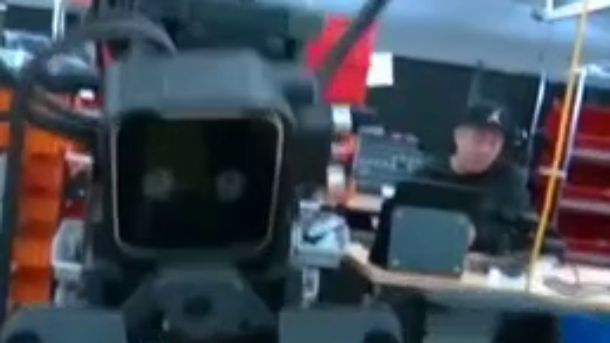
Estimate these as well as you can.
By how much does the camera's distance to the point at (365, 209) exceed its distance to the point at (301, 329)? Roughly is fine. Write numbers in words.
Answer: eight feet
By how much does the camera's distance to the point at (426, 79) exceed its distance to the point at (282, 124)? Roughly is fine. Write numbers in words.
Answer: fifteen feet
